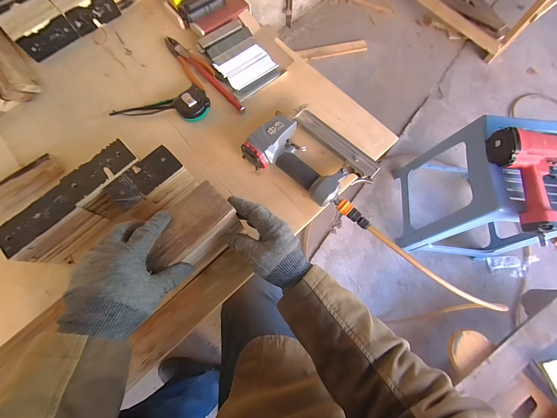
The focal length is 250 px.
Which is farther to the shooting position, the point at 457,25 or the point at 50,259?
the point at 457,25

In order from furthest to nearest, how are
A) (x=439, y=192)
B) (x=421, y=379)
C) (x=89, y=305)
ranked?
1. (x=439, y=192)
2. (x=421, y=379)
3. (x=89, y=305)

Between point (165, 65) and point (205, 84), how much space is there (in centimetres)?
12.5

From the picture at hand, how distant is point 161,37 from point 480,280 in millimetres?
1382

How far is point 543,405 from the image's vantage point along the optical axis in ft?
2.417

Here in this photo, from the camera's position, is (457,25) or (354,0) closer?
(457,25)

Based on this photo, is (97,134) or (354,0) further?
(354,0)

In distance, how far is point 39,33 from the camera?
573mm

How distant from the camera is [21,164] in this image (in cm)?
51.8

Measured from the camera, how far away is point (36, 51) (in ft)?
1.920

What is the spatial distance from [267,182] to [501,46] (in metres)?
1.385

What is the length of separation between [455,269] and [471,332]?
274 millimetres

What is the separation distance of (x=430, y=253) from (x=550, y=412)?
54.2 cm

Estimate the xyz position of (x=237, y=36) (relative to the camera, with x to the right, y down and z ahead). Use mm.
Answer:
(-96, -400, 577)

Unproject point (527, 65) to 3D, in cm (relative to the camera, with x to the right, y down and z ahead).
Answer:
(117.6, -67.8, 116.9)

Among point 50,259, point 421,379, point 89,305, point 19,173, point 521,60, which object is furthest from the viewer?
point 521,60

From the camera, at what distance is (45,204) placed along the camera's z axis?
39.2 cm

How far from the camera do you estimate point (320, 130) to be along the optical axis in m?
0.501

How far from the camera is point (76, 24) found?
600 millimetres

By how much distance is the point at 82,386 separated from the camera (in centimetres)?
22.0

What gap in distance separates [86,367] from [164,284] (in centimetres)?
10.2

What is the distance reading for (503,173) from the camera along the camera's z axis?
2.111ft

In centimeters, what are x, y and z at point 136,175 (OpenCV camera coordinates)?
(-23.6, -5.6, 41.0)
